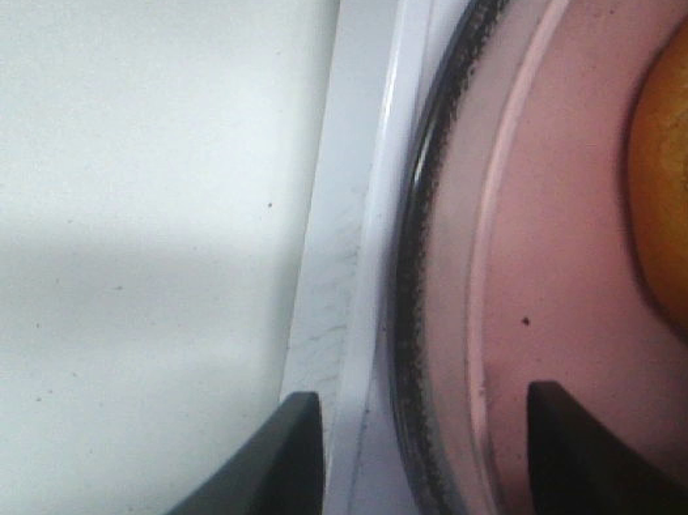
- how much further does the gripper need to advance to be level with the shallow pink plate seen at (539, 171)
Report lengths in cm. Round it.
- That'd be 5 centimeters.
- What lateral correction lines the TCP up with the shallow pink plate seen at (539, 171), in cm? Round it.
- Approximately 3 centimeters to the right.
